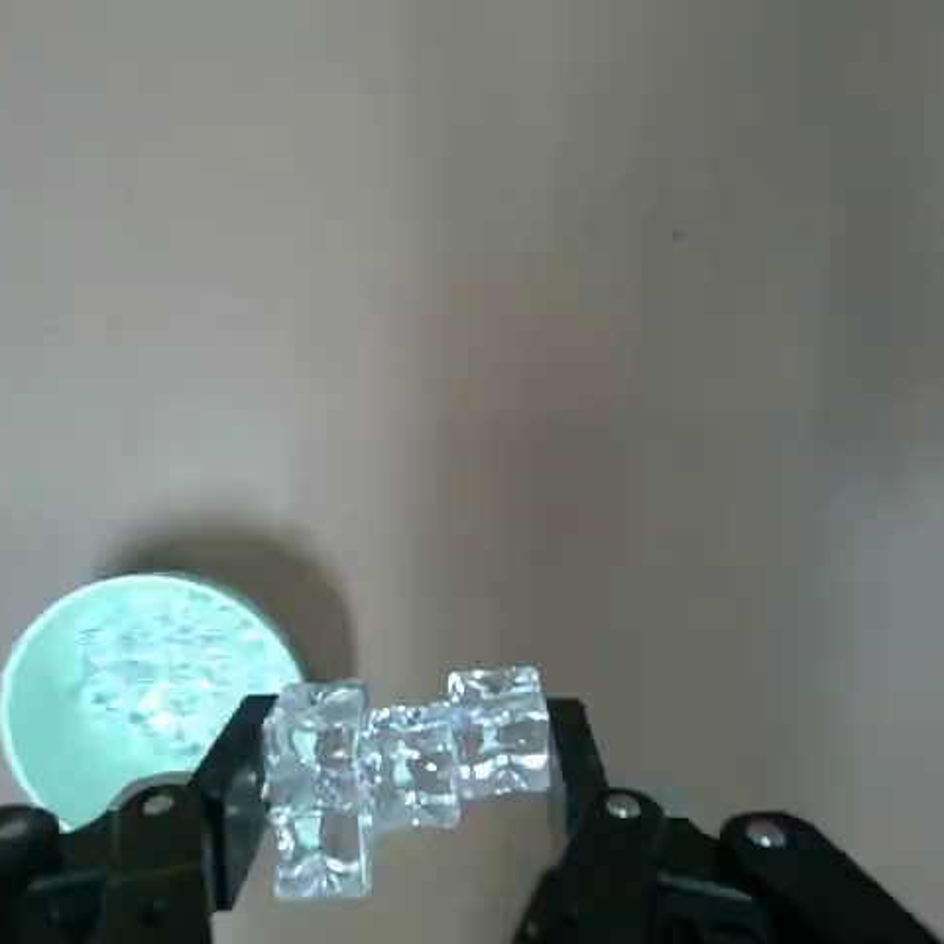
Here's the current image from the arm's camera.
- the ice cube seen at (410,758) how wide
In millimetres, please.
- 17 millimetres
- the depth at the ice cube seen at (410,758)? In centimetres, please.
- 13.8 centimetres
